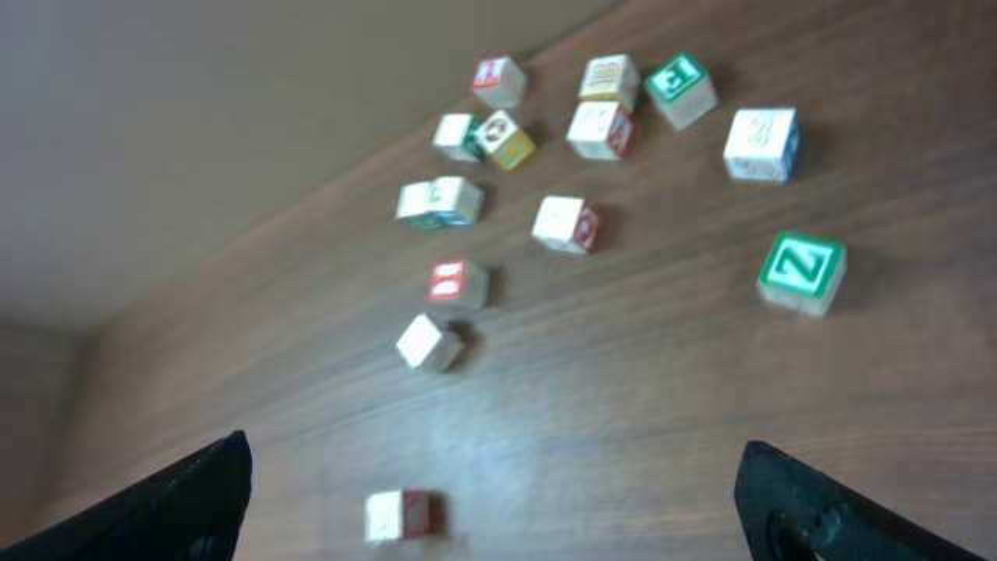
If the plain engraved cube at pixel x=764, y=141 slid a bit leftward in the camera's view, would the room between it and the gripper become smaller or larger?
Options: smaller | larger
=> smaller
Would choosing the plain engraved cube at pixel x=764, y=141 be an error if the request was for whichever of the plain engraved cube at pixel x=764, y=141 and the pale cube at pixel x=566, y=226 is further left in the image?
Options: no | yes
=> yes
Would tapping the green-marked cube at pixel x=801, y=275 from the left move it closer to the middle of the image?
Options: no | yes
=> no
If I'm facing the camera, should I look to my right or left of the green-marked cube at pixel x=801, y=275 to find the pale cube at pixel x=566, y=226?
Options: right | left
=> right
